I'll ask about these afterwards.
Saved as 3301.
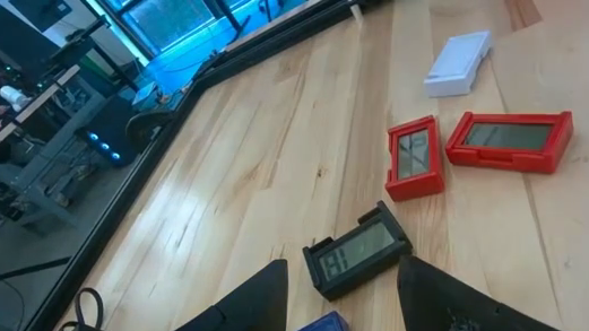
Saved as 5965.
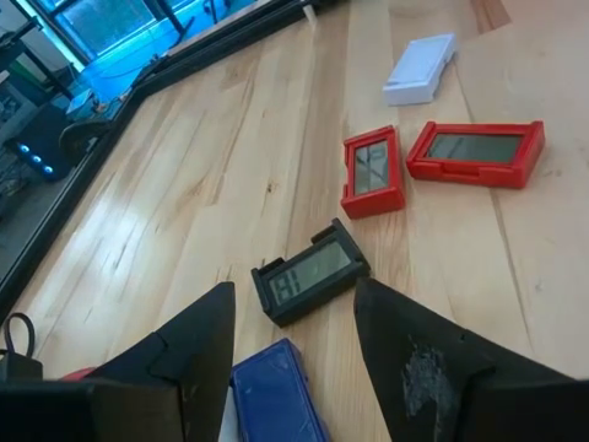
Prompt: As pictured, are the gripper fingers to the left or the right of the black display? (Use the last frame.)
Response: left

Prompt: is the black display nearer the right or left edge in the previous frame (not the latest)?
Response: right

